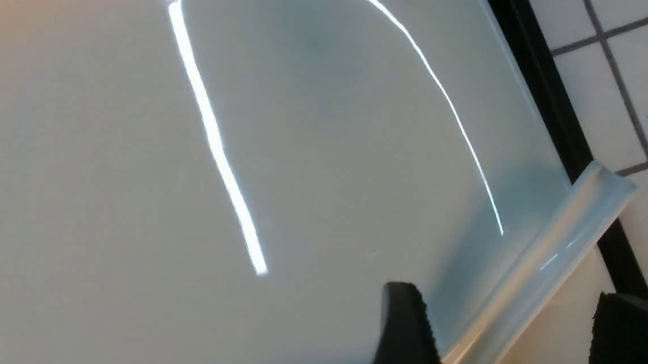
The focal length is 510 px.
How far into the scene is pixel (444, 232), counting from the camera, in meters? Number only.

0.196

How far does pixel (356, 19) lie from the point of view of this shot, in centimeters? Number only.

19.5

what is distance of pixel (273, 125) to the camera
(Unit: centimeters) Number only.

19.5

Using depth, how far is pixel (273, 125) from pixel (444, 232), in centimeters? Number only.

7.7

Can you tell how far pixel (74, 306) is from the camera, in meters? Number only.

0.197

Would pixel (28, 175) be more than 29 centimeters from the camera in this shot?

no

